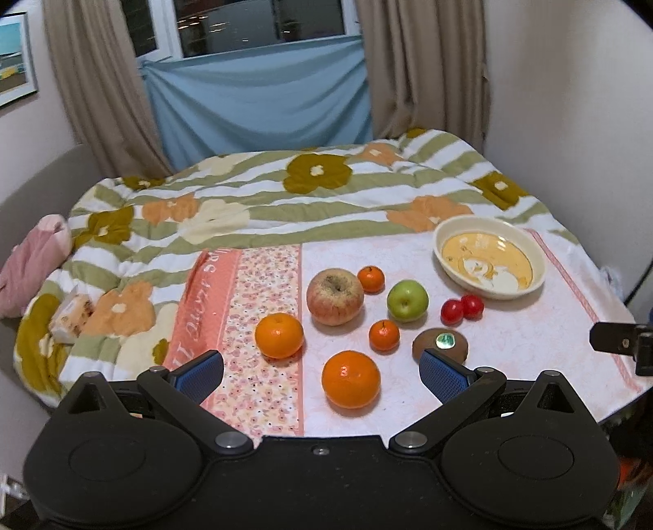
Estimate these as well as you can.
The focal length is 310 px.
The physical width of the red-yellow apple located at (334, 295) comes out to 6.9 cm.
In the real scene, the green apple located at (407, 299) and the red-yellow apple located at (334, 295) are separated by 8.9 cm, point to point.
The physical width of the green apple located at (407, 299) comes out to 5.4 cm.
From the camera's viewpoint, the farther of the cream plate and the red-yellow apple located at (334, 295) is the cream plate.
